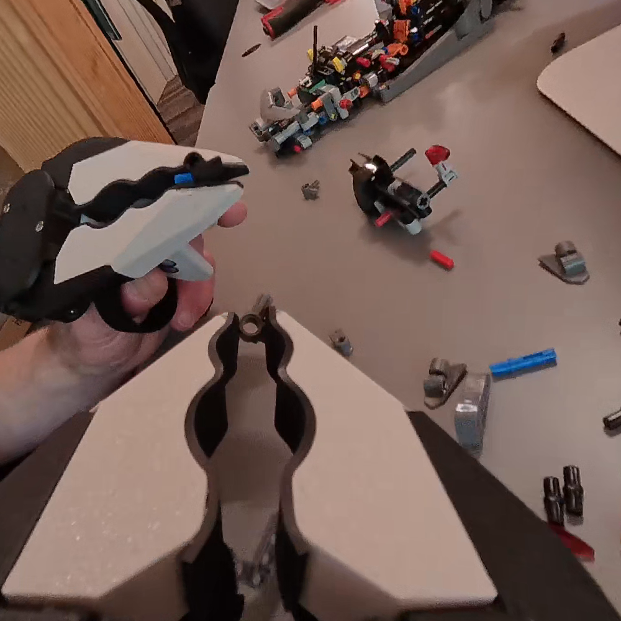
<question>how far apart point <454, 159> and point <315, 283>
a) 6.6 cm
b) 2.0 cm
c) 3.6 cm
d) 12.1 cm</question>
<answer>d</answer>
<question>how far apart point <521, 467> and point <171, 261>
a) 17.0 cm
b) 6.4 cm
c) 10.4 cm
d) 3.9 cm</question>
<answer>a</answer>
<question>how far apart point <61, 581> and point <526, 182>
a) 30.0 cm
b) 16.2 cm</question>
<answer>a</answer>
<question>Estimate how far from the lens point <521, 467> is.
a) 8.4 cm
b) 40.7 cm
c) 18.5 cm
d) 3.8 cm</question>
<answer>c</answer>
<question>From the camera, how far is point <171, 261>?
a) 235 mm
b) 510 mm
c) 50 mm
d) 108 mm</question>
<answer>a</answer>
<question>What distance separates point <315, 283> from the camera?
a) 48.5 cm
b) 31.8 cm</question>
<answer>b</answer>
